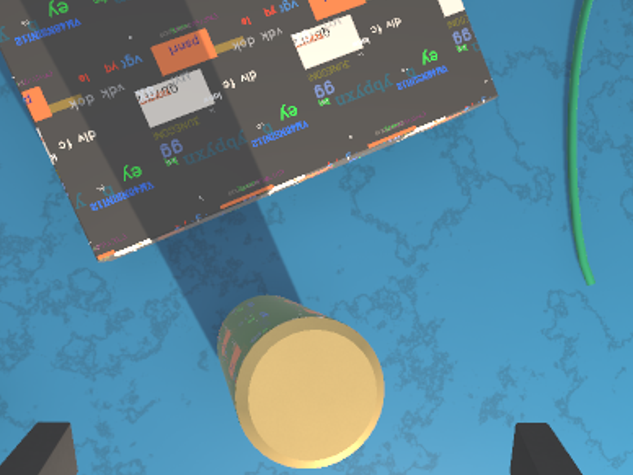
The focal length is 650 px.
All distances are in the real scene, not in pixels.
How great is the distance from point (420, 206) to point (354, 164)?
45 millimetres

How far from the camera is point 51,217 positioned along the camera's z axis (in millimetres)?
333

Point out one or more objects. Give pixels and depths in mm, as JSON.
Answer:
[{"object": "box", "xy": [234, 46], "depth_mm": 300}, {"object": "can", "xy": [299, 381], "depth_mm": 220}]

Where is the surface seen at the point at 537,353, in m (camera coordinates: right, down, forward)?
(0.133, 0.070, 0.384)

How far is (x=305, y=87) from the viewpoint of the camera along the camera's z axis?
1.005 ft

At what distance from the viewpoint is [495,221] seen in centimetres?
38.1

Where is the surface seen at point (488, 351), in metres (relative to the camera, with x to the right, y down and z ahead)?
(0.102, 0.067, 0.378)

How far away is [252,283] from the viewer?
0.351m

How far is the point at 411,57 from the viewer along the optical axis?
0.317 meters

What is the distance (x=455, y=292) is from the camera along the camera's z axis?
1.229ft

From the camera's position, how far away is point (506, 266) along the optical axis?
1.251 feet

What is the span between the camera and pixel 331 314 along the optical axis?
0.360 meters
